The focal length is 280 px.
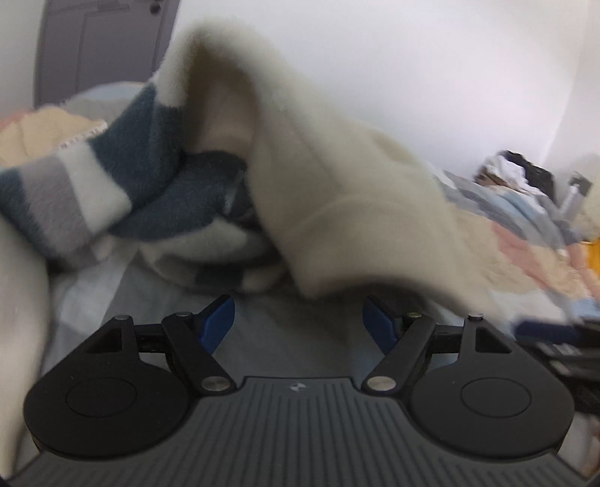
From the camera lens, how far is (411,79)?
1042 mm

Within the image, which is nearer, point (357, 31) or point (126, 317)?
point (126, 317)

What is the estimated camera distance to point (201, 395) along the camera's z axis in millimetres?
55

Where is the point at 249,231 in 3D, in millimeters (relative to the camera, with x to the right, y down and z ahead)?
(-31, -3, 168)

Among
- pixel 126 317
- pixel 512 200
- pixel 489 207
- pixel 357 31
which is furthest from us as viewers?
pixel 357 31

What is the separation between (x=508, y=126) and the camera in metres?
1.120

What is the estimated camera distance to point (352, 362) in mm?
160

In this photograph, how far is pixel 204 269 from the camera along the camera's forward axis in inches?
6.87

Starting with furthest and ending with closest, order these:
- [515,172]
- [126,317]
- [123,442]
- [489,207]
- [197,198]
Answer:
[515,172] → [489,207] → [197,198] → [126,317] → [123,442]

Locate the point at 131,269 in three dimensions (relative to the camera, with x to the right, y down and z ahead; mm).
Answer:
(-114, 22, 165)

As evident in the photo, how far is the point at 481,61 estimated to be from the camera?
0.940m

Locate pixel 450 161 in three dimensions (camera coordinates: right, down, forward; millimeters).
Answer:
(759, -386, 1268)

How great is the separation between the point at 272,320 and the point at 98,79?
1508 mm

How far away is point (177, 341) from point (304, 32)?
1221 mm

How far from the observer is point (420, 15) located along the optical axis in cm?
85.4

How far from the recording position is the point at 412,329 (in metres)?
0.088

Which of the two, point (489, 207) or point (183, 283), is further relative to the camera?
point (489, 207)

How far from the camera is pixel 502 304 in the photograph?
0.276 meters

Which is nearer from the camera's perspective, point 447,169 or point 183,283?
point 183,283

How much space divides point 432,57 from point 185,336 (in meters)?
1.359

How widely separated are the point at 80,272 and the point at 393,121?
128.2cm

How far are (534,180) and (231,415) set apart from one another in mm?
1633

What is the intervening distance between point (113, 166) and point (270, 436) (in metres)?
0.172
